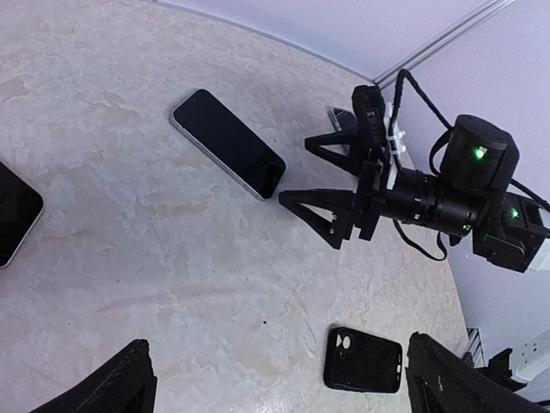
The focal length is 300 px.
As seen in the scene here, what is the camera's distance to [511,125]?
1.806 ft

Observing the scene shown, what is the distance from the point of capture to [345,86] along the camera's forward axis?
24.46 inches

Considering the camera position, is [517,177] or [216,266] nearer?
[216,266]

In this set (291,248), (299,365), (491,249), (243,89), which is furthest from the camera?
(243,89)

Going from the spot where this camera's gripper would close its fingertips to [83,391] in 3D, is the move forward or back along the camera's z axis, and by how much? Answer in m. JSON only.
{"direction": "back", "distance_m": 0.036}

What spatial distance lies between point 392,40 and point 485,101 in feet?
0.915

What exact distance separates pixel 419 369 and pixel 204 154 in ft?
0.947

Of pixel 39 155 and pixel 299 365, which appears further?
pixel 299 365

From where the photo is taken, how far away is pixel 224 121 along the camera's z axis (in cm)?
34.2

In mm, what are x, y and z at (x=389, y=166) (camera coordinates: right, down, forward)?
(104, -37, 263)

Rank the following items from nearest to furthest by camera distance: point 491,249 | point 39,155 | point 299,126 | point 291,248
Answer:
1. point 39,155
2. point 491,249
3. point 291,248
4. point 299,126

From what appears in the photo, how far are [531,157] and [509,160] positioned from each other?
490mm

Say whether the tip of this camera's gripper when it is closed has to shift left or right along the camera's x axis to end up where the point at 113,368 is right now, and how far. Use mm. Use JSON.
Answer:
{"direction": "left", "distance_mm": 48}

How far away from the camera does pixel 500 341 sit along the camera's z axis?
582 mm

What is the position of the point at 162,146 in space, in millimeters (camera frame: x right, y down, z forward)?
(-114, -61, 289)

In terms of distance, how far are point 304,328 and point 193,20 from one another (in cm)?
45.4

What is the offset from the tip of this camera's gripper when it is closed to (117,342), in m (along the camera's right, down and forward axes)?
(-0.124, 0.053, 0.103)

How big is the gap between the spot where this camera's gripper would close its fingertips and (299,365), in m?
0.227

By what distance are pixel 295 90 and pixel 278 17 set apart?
6.89 inches

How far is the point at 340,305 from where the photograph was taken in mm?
359

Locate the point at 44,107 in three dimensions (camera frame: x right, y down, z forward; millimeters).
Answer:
(-219, -94, 218)

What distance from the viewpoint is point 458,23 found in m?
0.591

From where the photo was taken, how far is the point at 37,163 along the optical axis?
202 millimetres

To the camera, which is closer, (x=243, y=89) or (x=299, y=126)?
(x=243, y=89)

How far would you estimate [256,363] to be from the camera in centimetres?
26.2

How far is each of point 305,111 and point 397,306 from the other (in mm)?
345

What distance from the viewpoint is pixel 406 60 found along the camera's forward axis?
0.724 m
